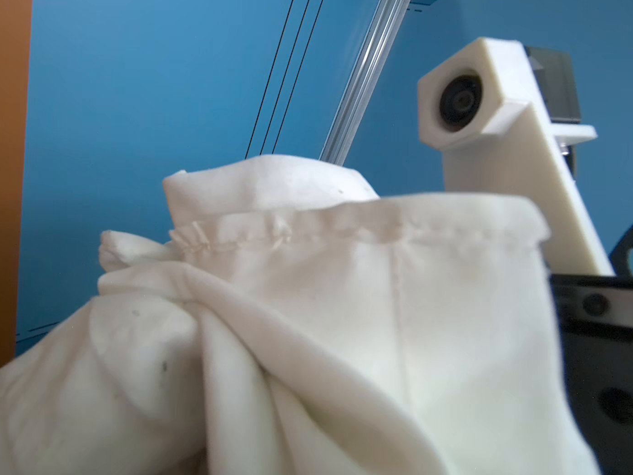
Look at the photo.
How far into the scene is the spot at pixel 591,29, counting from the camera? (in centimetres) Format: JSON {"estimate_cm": 53.6}
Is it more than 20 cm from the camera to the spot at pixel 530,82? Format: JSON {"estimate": false}
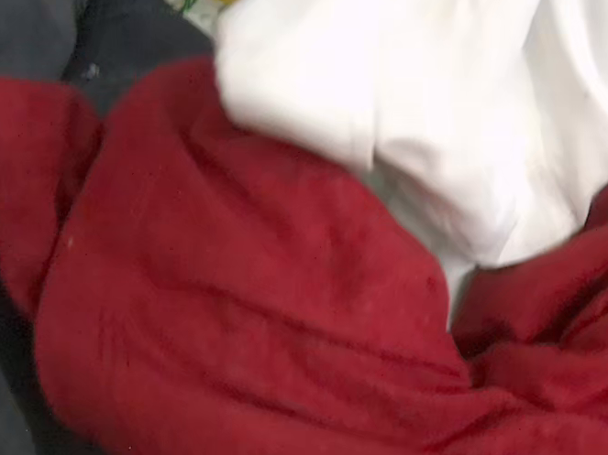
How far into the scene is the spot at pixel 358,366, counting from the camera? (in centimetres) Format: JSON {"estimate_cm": 17.0}
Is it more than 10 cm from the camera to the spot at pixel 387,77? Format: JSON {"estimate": true}
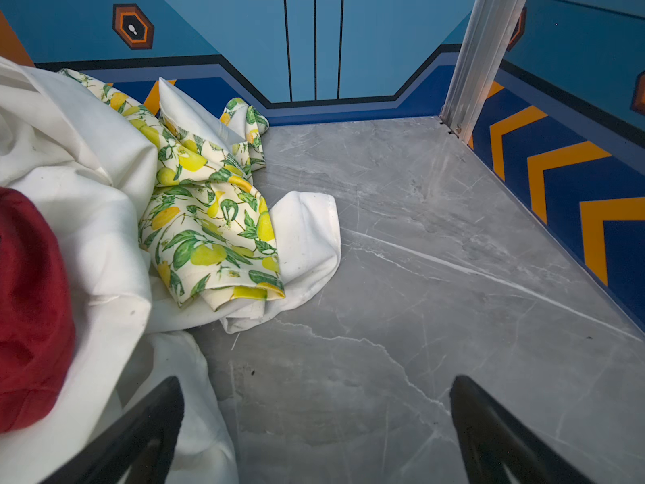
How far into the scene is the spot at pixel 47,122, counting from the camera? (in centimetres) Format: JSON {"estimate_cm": 18.0}
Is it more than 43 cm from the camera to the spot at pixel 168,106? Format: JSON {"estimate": false}
